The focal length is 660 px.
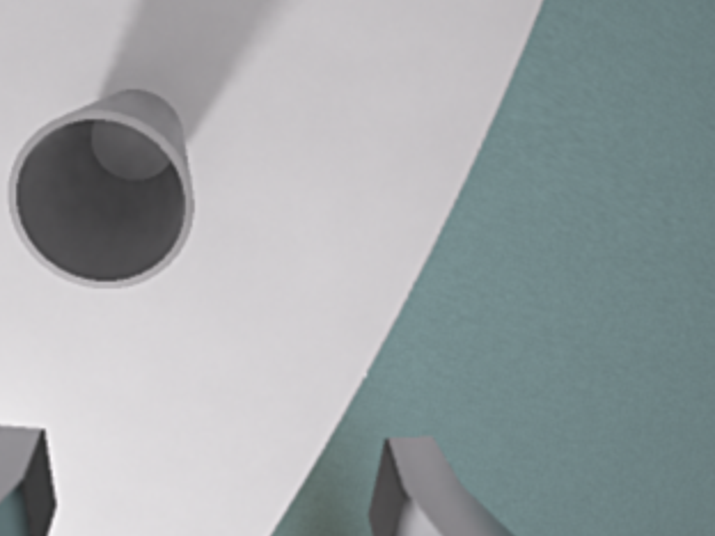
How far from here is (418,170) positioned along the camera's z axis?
32.2 cm

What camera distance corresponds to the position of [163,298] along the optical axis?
0.33 m

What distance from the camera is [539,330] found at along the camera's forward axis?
46.75 inches

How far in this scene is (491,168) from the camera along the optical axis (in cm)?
102.9

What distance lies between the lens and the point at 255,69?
28.6 centimetres

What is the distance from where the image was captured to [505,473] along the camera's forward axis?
134.1 centimetres

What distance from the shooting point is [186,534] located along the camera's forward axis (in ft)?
1.34

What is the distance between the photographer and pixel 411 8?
11.29 inches
